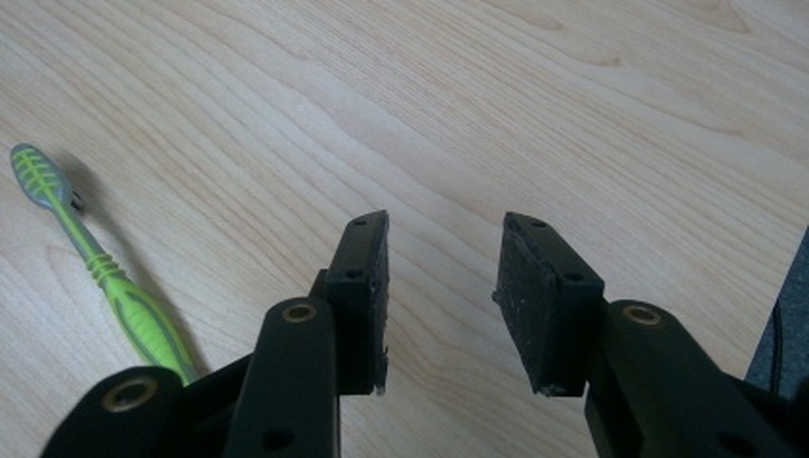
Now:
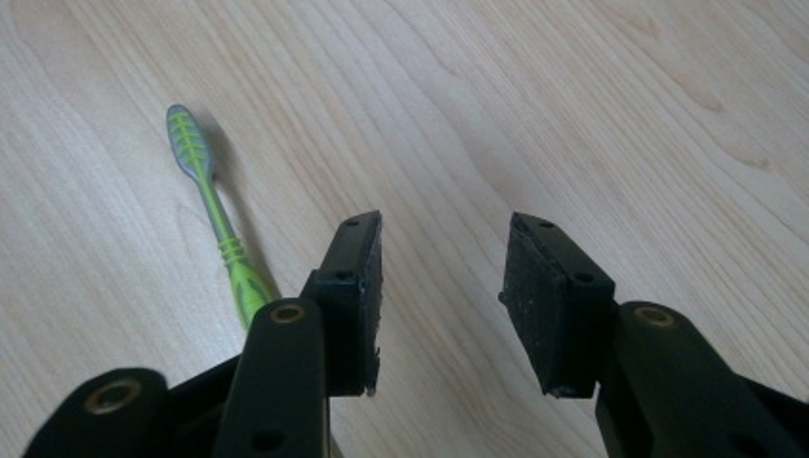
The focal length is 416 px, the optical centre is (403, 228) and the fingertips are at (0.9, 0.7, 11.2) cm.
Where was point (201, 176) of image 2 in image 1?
[55, 202]
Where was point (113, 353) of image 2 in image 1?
out of view
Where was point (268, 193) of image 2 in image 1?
[143, 211]
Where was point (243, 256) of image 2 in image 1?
[116, 270]
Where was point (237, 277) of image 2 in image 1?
[113, 291]
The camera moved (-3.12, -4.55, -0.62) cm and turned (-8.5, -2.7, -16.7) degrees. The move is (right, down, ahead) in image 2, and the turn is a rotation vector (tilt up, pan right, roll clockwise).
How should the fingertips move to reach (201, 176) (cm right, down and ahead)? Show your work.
Match in image 1: (55, 202)
Lens distortion: small
Corrected for the turn = (55, 202) rotated by (8.5, 2.7, 16.7) degrees = (105, 45)
Parallax in y = 45 - 176 = -131 px
Pixels from centre = 45 - 228 = -183 px
Depth = (focal length · move down - pixels from centre · move ahead) / parallax = (416 · (-4.55) - (-183) · (-0.62)) / (-131) = (-1892.8 - 113.46) / (-131) = -2006.26 / (-131) = 15.3 cm
Right of the camera = (x - centre x) · depth / focal length = (201 - 403) · 15.3 / 416 = -7.4 cm
Down from the camera = (y - centre y) · depth / focal length = (176 - 228) · 15.3 / 416 = -1.9 cm
Offset = (right, down, depth) - fingertips = (-7.4, -1.9, 15.3) - (0.9, 0.7, 11.2) = (-8.3, -2.6, 4.1) cm
Between the fingers? no
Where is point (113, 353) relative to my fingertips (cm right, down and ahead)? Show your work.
Match in image 1: out of view, so can't triangulate
Estimated depth ≈ 15.6 cm
Right of the camera ≈ -11.0 cm
Down from the camera ≈ 4.8 cm
Offset = (right, down, depth) - fingertips = (-11.0, 4.8, 15.6) - (0.9, 0.7, 11.2) = (-11.9, 4.1, 4.4) cm
Between the fingers? no
